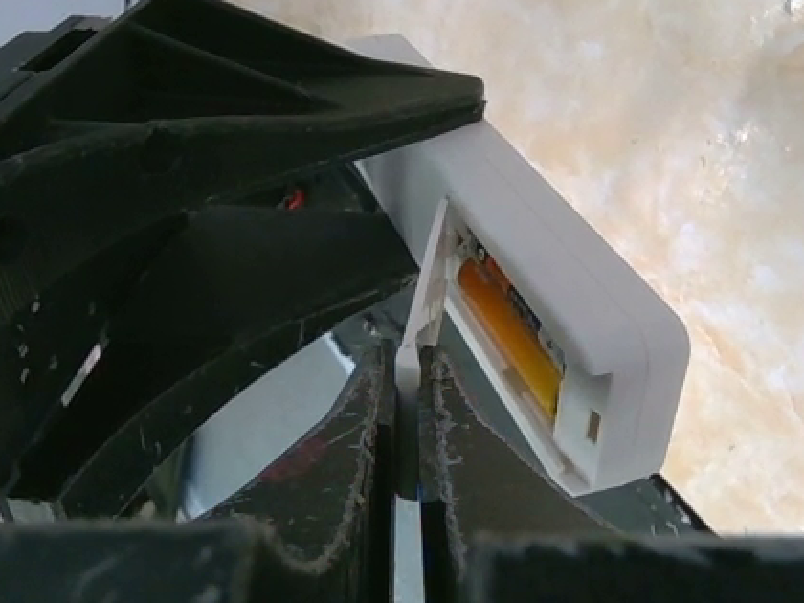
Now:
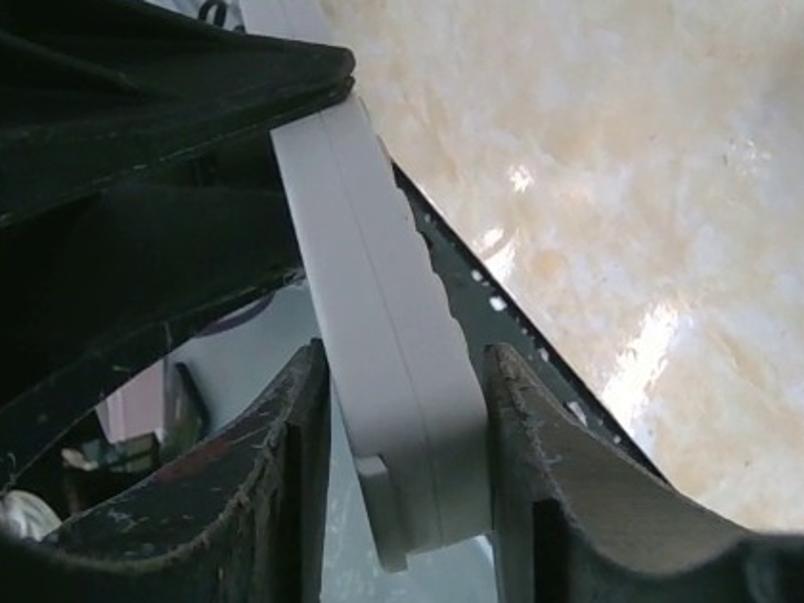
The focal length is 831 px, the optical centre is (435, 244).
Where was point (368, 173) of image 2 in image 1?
moved
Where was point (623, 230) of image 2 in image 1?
[607, 231]
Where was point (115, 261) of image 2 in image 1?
moved
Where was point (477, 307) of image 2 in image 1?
hidden
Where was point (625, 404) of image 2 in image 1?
hidden
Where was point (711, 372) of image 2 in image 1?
[694, 362]
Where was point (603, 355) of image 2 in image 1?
hidden
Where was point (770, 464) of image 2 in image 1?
[752, 447]
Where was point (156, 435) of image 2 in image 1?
hidden
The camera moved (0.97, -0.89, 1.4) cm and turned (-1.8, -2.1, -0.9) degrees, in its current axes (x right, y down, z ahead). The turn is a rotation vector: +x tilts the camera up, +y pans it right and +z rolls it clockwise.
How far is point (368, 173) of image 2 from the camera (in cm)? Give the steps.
Match in image 1: it moved, so can't triangulate
Estimated depth ~ 15.2 cm
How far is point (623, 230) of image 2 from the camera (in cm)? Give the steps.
Match in image 1: (607, 231)
Lens distortion: small
Without the rotation = (607, 231) rotated by (1.8, 2.1, 0.9) degrees = (640, 208)
Shift in y = 208 - 230 = -22 px
Pixels from centre = 208 - 244 = -36 px
Depth = (focal length * move down - pixels from centre * move ahead) / shift = (831 * (-0.89) - (-36) * 1.4) / (-22) = (-739.59 - (-50.4)) / (-22) = -689.19 / (-22) = 31.3 cm
